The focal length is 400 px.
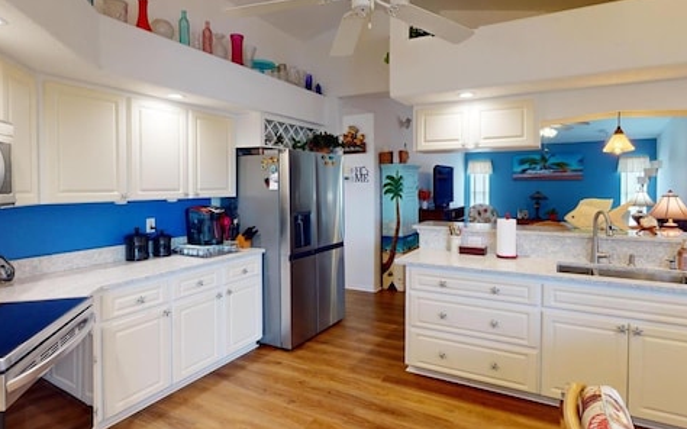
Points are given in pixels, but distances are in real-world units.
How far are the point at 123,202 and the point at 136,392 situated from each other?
1225 millimetres

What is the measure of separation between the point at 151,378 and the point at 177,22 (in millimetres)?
2792

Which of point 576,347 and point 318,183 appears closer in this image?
point 576,347

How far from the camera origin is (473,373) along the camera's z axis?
2.99m

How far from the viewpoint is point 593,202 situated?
10.8 ft

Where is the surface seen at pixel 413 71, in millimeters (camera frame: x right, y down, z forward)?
(552, -1143, 3199)

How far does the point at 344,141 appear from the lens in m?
5.41

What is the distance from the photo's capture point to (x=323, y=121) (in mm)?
4809

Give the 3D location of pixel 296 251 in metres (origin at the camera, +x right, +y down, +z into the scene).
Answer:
(-0.43, 0.33, 3.65)

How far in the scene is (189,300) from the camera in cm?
284

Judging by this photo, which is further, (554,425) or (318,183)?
(318,183)

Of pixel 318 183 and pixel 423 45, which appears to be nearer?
pixel 423 45

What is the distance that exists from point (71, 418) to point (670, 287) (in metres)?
3.19

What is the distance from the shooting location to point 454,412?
2715 millimetres

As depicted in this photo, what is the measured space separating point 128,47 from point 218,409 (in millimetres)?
2397

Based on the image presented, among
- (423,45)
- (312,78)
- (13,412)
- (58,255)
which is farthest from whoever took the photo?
(312,78)

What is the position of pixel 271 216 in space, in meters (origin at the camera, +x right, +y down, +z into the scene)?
(-0.64, 0.01, 3.55)

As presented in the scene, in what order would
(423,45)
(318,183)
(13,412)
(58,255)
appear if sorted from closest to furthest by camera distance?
(13,412)
(58,255)
(423,45)
(318,183)

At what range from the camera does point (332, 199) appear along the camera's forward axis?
162 inches

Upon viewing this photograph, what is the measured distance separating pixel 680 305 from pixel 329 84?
3.89 meters

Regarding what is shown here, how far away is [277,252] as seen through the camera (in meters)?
3.56

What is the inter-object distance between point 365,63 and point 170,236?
3040 mm

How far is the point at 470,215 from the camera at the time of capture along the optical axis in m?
3.68
